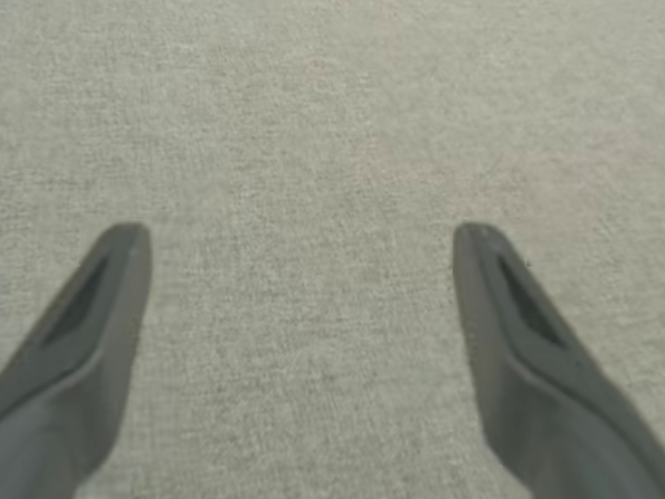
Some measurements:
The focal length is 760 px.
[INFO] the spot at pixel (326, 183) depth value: 21.4 cm.
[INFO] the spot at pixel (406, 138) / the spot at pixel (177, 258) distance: 8.7 cm.
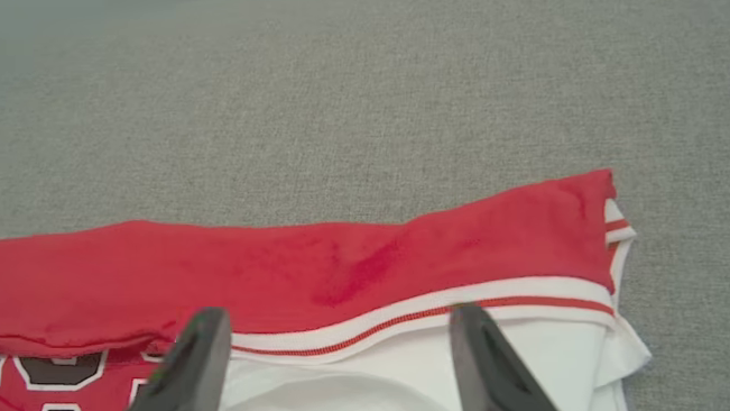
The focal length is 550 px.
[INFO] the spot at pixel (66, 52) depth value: 44.8 cm.
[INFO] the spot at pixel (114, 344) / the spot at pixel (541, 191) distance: 18.4 cm.
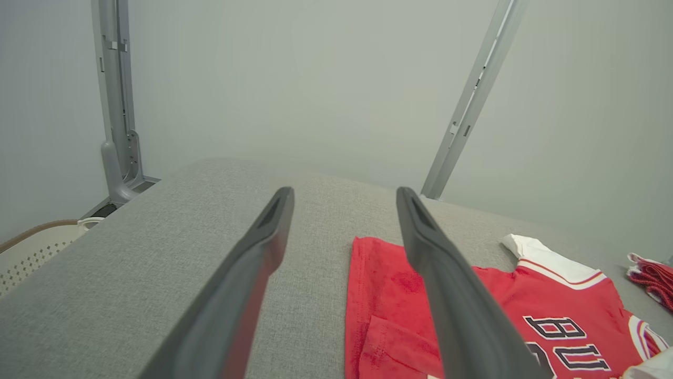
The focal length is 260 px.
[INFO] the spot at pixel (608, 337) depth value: 28.4 cm.
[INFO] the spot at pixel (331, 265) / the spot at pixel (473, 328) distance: 26.2 cm.
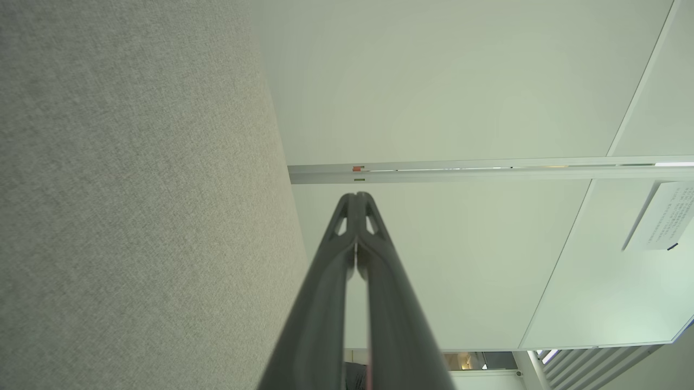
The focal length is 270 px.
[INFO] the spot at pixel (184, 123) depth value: 20.5 cm.
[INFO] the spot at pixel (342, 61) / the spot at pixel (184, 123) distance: 54.9 cm.
